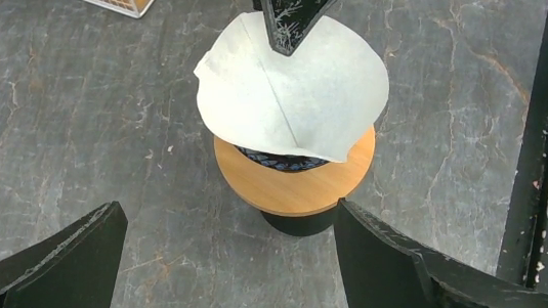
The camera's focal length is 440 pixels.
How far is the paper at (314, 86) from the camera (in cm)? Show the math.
Real span: about 11.5 cm
Opposite edges: (194, 71), (387, 96)
Span in pixels = sqrt((387 - 194)^2 + (96 - 71)^2) = 195 px
Depth = focal length * real span / span in pixels = 440 * 11.5 / 195 = 25.9 cm
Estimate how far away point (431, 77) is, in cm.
49.7
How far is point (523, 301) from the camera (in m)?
0.069
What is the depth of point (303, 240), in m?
0.446
